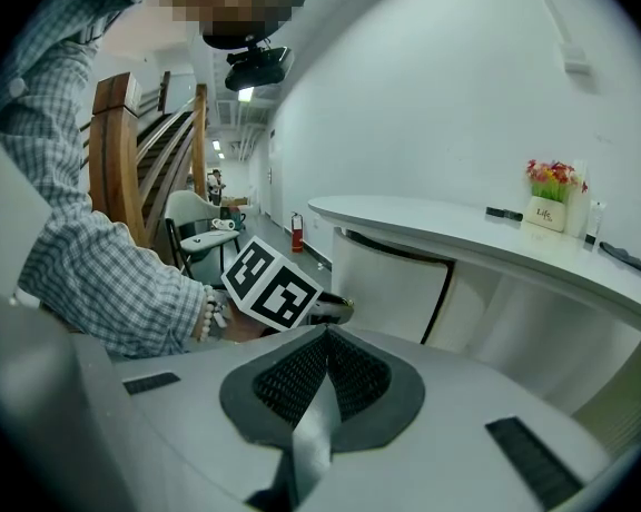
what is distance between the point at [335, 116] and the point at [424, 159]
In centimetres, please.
91.4 centimetres
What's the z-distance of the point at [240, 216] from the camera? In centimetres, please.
318.3 centimetres
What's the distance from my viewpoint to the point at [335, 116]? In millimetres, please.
1087 millimetres
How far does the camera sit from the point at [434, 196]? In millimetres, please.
602 millimetres
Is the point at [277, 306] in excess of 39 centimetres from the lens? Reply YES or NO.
NO
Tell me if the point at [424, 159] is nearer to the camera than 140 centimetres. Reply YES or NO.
YES
